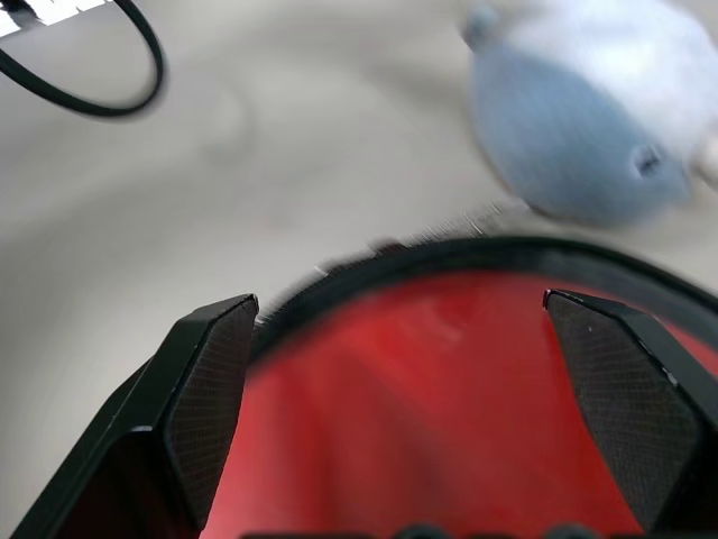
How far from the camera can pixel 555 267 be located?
0.143 meters

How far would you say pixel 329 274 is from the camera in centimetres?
14.6

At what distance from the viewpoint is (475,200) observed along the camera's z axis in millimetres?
179

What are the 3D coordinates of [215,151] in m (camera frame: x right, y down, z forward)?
(-0.070, -0.060, 0.223)

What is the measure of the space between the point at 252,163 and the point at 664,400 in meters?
0.191

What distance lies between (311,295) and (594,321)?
0.267 feet

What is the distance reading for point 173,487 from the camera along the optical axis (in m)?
0.063

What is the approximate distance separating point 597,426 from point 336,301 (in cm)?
7.9

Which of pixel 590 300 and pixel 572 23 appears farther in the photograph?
pixel 572 23

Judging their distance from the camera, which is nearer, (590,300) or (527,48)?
(590,300)

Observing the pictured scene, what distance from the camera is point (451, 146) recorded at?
19.7cm

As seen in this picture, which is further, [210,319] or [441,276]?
[441,276]

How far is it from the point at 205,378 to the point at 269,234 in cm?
12.1

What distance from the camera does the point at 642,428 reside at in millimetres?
71

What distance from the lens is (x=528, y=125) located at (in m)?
0.152

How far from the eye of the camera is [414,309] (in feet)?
0.456

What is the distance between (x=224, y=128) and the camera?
23.1 centimetres

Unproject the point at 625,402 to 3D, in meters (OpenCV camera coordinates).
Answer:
(0.046, 0.023, 0.075)

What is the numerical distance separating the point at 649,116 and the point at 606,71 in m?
0.019

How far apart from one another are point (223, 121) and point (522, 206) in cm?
15.7

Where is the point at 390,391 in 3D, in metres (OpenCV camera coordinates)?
(0.011, 0.035, 0.128)
